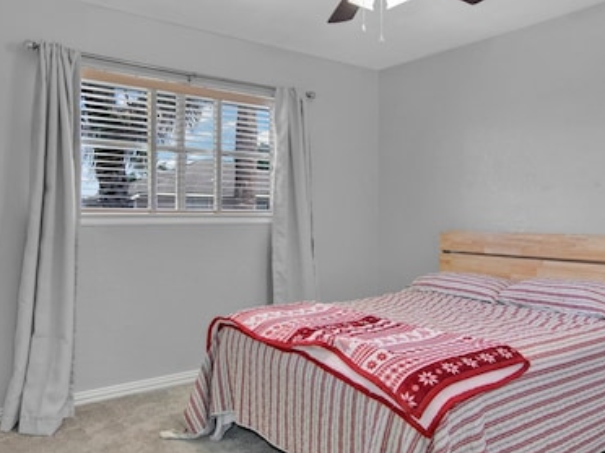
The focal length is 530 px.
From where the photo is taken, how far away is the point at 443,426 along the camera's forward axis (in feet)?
5.70

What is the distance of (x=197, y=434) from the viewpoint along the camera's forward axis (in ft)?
9.08

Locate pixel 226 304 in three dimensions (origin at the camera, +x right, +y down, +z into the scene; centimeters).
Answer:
(-57, 58, 387)

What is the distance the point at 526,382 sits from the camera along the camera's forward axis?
2.12 meters

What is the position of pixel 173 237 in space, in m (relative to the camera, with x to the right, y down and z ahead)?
(-0.90, 0.08, 3.61)

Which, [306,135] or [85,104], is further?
[306,135]

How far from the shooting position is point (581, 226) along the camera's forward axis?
138 inches

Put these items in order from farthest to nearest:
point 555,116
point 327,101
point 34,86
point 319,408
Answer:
point 327,101, point 555,116, point 34,86, point 319,408

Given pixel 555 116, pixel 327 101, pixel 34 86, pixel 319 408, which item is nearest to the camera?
pixel 319 408

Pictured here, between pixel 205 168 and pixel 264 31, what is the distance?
3.50 feet

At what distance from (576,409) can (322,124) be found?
283cm

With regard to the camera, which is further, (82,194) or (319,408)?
(82,194)

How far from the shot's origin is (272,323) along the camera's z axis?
2.53m

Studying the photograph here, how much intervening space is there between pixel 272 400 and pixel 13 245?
1.77m

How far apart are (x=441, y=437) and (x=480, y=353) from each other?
50cm

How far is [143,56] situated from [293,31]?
3.52ft

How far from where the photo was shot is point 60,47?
9.88 ft

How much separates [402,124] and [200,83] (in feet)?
6.03

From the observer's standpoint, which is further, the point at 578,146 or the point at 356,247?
the point at 356,247

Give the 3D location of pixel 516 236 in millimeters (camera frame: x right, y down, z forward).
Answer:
(1477, 65, 3733)

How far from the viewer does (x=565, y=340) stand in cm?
249

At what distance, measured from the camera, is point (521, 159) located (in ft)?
12.5

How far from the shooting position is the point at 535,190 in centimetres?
375
